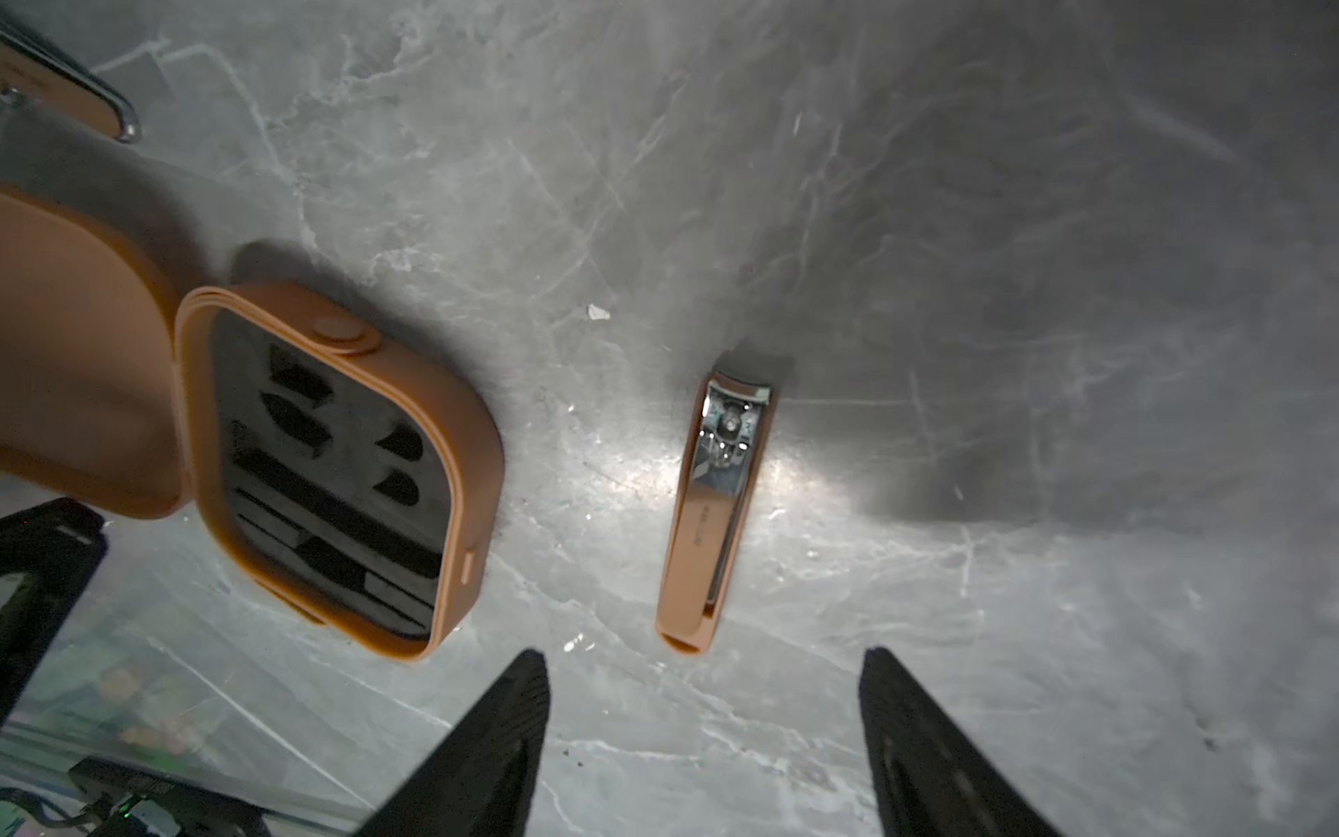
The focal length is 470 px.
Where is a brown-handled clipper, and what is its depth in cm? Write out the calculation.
Pixel: (722, 455)
Opposite edges: (676, 506), (743, 523)
Size in the image = √((743 - 676)² + (523 - 506)²) = 69 px
Real size ≈ 1.9 cm
Depth = focal length · real size / size in the image = 470 · 1.9 / 69 = 12.9 cm
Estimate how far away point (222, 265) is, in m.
0.15
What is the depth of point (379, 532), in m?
0.15
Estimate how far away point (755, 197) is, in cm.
10.6
